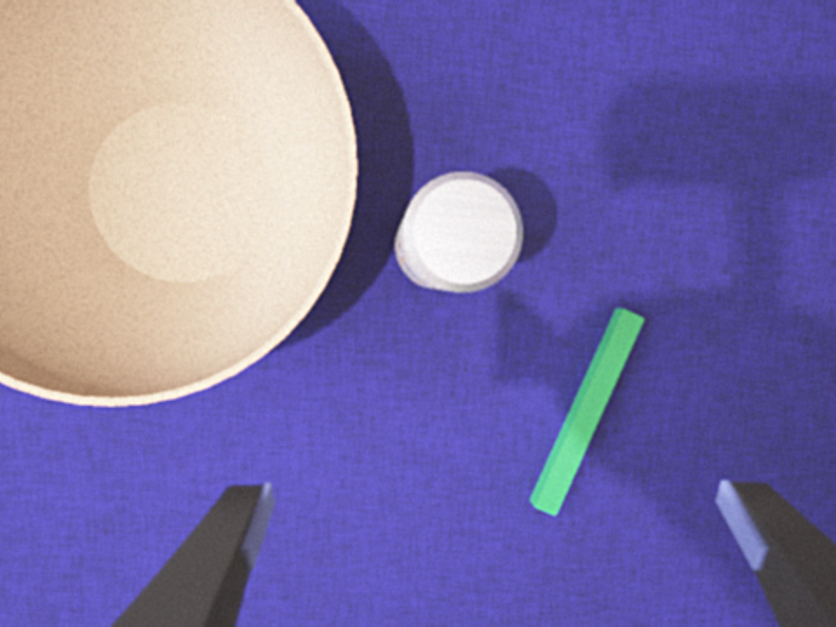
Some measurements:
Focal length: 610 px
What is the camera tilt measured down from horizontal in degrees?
85
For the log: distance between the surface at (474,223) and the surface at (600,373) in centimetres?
18.1
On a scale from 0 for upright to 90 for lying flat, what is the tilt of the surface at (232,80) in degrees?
41
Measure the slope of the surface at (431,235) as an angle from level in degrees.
0
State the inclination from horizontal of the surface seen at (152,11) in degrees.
59
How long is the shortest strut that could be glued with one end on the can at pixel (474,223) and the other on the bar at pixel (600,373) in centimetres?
10.2
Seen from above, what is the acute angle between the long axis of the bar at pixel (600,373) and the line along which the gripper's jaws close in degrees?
65
